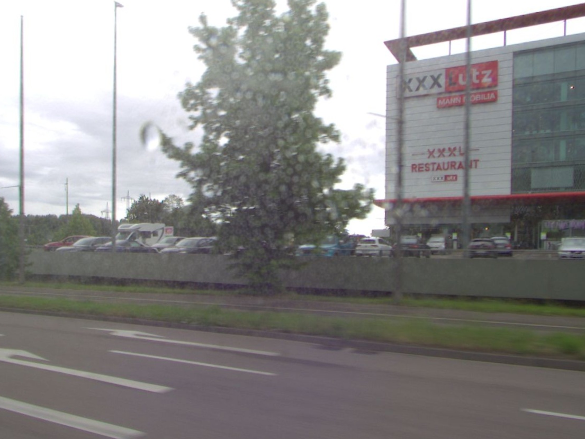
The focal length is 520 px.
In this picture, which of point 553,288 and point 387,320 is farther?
point 553,288

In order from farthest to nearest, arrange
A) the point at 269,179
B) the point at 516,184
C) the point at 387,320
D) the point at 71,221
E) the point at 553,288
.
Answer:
the point at 516,184, the point at 71,221, the point at 553,288, the point at 269,179, the point at 387,320

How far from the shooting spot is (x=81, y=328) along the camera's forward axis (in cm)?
1045

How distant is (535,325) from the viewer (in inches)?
434

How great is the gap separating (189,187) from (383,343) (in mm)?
8263

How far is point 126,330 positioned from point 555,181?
66.3m

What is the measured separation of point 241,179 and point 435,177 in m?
60.0

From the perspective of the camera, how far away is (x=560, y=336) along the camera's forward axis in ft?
29.3

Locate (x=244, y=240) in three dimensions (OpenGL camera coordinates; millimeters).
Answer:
(-1553, -626, -16345)

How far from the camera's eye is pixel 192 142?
50.0 feet

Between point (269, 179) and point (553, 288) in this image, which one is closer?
point (269, 179)

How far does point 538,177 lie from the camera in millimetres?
67288

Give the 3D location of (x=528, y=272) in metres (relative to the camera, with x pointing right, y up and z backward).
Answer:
(7.92, -1.75, -18.46)

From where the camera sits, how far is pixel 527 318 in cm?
1199

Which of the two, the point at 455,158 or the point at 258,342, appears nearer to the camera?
the point at 258,342

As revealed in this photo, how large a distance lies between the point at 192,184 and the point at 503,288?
37.1 feet

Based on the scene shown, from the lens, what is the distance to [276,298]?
1572cm

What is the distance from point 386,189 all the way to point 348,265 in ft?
180

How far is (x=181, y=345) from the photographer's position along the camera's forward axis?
8.83 meters

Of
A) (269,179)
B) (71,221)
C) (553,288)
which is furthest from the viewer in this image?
(71,221)

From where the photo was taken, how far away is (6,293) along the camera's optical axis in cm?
1745

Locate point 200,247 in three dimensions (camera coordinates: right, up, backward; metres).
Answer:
(-4.39, -1.28, -24.20)

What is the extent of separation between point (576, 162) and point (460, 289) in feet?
178
